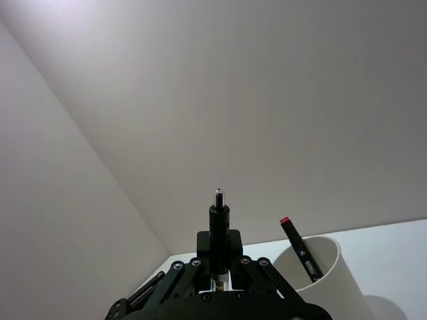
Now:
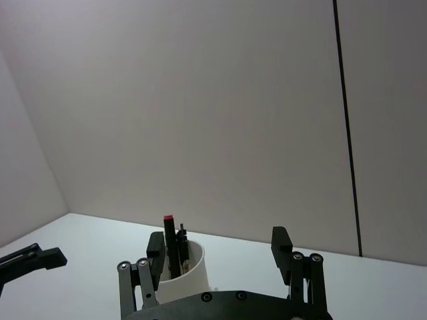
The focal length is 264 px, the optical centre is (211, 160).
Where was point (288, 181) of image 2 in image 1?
[404, 139]
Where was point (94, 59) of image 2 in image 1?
[150, 101]
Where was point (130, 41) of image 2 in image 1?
[177, 69]
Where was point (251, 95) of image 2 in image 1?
[320, 61]
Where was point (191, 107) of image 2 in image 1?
[257, 105]
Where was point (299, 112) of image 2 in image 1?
[388, 52]
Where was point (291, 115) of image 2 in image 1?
[379, 59]
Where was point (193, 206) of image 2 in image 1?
[293, 210]
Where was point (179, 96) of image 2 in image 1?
[240, 99]
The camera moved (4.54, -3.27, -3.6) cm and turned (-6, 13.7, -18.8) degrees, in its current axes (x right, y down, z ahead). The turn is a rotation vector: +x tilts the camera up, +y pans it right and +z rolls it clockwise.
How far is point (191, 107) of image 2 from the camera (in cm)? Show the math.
Match in image 1: (257, 105)
Lens distortion: small
Without the rotation = (257, 105) rotated by (6, -13.7, 18.8) degrees = (215, 85)
Parallax in x = 215 - 191 = 24 px
Pixels from centre = 215 - 211 = 4 px
Depth = (focal length · move right - pixels from centre · move ahead) / parallax = (264 · 4.54 - 4 · (-3.6)) / 24 = (1198.56 - (-14.4)) / 24 = 1212.96 / 24 = 50.5 cm
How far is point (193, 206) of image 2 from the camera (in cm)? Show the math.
Match in image 1: (293, 210)
Lens distortion: small
Without the rotation = (293, 210) rotated by (6, -13.7, 18.8) degrees = (213, 193)
Parallax in x = 213 - 193 = 20 px
Pixels from centre = 213 - 211 = 2 px
Depth = (focal length · move right - pixels from centre · move ahead) / parallax = (264 · 4.54 - 2 · (-3.6)) / 20 = (1198.56 - (-7.2)) / 20 = 1205.76 / 20 = 60.3 cm
